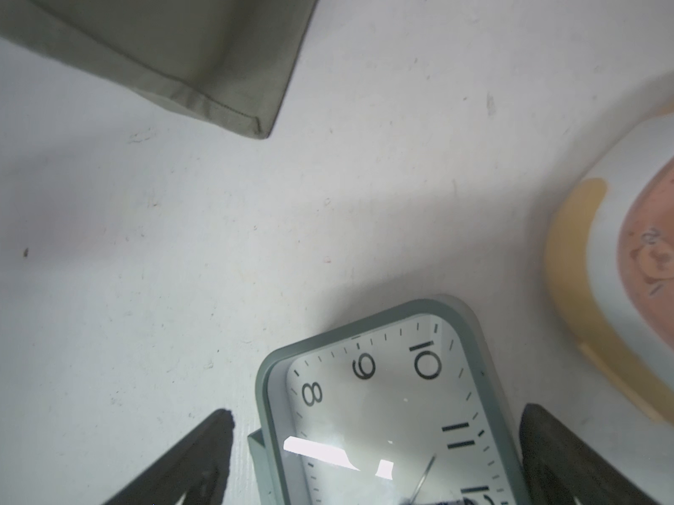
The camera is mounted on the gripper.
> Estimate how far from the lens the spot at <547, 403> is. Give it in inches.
4 inches
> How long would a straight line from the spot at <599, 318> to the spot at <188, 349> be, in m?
0.22 metres
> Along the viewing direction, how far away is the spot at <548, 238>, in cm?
11 centimetres
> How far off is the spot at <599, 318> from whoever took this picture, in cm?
9 centimetres
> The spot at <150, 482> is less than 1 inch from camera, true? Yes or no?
no
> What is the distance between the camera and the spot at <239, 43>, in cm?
18 centimetres
